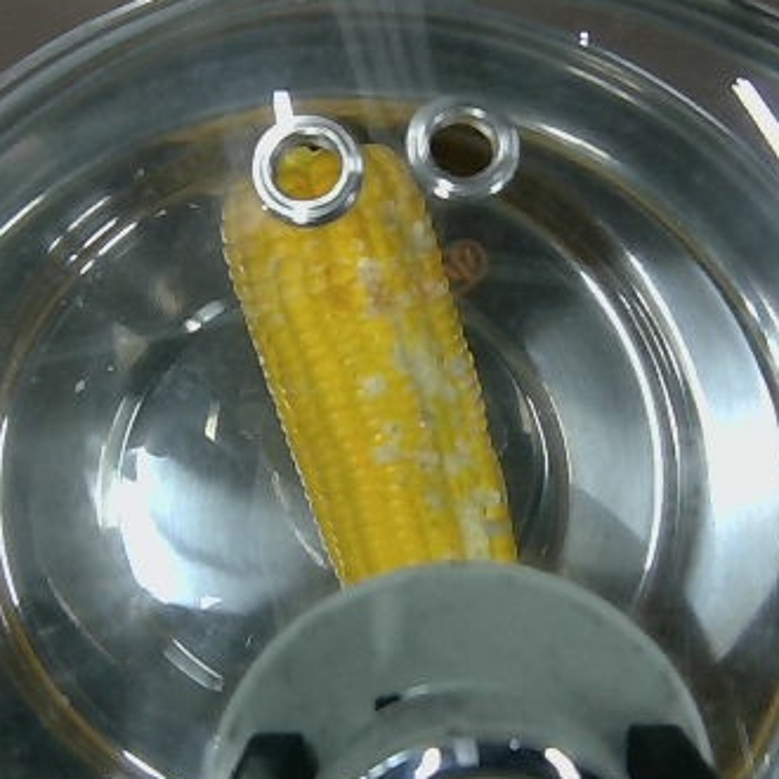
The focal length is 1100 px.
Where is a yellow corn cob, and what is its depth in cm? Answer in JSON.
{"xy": [352, 317], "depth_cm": 25.6}
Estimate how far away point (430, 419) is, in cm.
26.5
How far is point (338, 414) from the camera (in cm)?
26.2
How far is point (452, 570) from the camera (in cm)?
16.6
